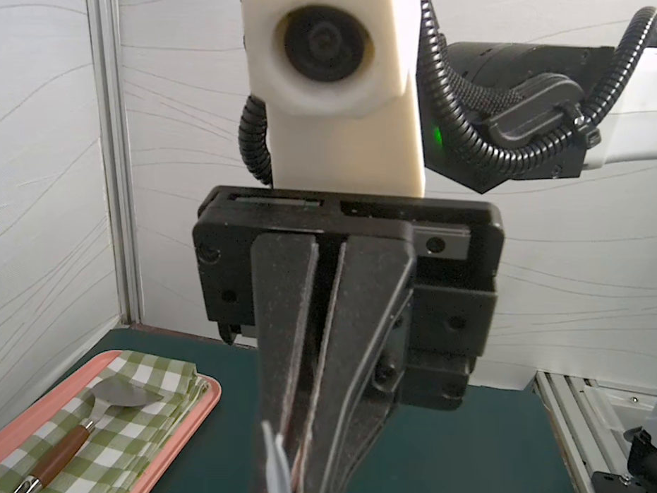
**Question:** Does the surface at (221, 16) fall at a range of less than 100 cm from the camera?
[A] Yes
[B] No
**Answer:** A

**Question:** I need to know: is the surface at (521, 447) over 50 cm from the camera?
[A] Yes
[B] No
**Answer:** A

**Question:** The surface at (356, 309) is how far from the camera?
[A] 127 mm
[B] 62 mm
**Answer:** A

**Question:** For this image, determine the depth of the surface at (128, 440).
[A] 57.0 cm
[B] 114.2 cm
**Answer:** A

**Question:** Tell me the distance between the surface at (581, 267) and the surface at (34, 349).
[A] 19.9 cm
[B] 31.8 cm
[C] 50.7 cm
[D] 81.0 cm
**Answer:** D

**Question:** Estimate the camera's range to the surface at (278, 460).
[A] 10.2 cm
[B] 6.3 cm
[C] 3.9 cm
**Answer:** A

